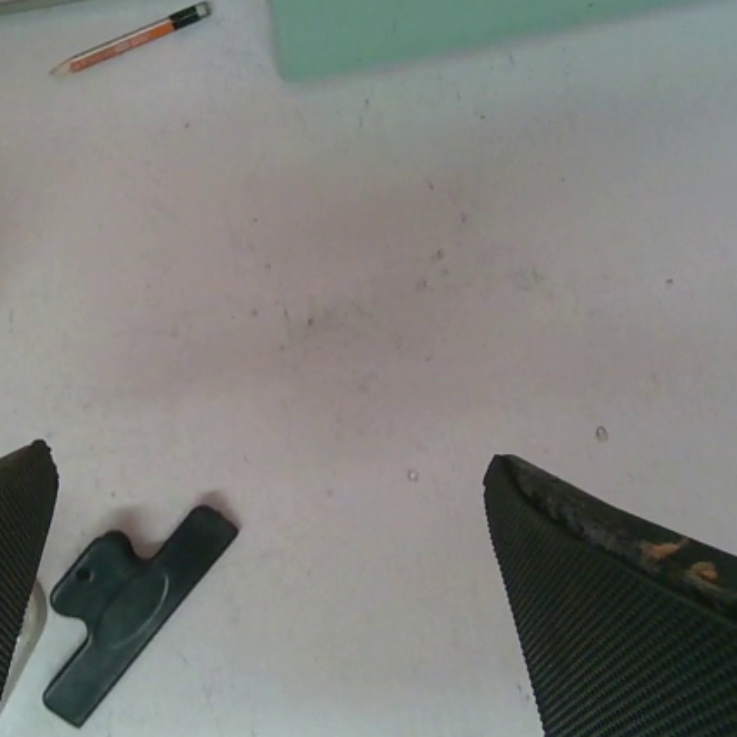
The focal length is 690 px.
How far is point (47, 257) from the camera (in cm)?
32.0
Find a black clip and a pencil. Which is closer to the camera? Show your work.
Black clip: pixel (118, 593), depth ≈ 27.1 cm
Pencil: pixel (184, 18), depth ≈ 33.5 cm
Depths: 27.1 < 33.5
Answer: black clip
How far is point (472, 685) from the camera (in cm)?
26.0
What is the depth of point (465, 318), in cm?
29.1
